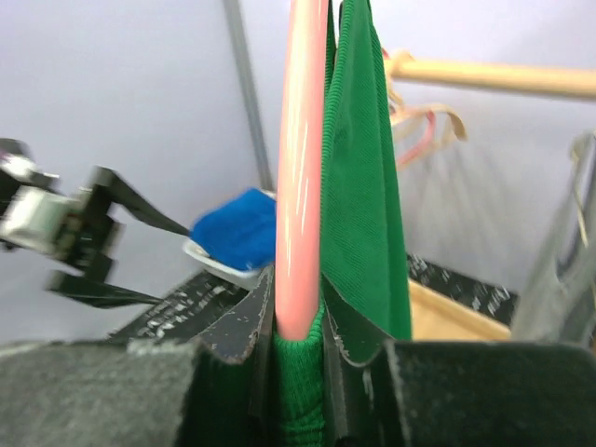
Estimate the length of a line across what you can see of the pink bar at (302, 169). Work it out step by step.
Physical size ≈ 1.1 cm
Endpoints: (279, 169), (319, 170)
Size in pixels = √((319 - 279)² + (170 - 169)²) = 40 px
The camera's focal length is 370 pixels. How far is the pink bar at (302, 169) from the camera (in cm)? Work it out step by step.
Distance = focal length · physical size / size in pixels = 370 · 1.1 / 40 = 10.2 cm
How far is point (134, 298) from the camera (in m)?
0.42
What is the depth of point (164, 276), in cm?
105.6
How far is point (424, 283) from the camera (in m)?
0.93
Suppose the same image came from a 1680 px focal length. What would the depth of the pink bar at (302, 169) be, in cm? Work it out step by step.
Distance = focal length · physical size / size in pixels = 1680 · 1.1 / 40 = 46.2 cm
